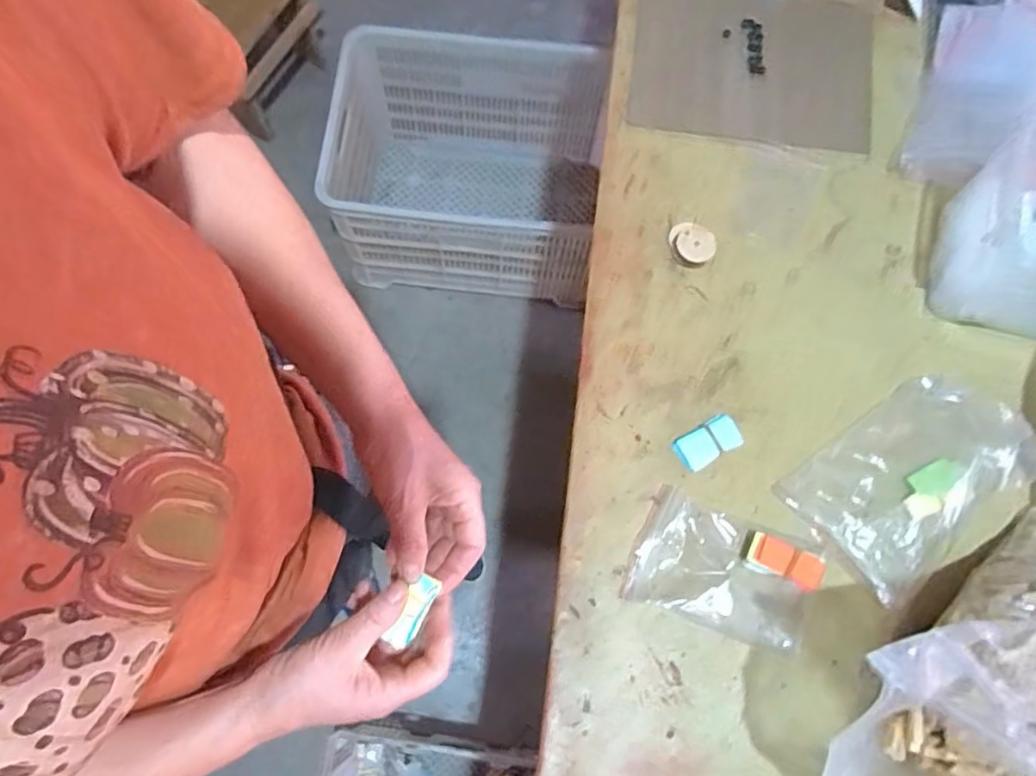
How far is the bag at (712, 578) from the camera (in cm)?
57.1
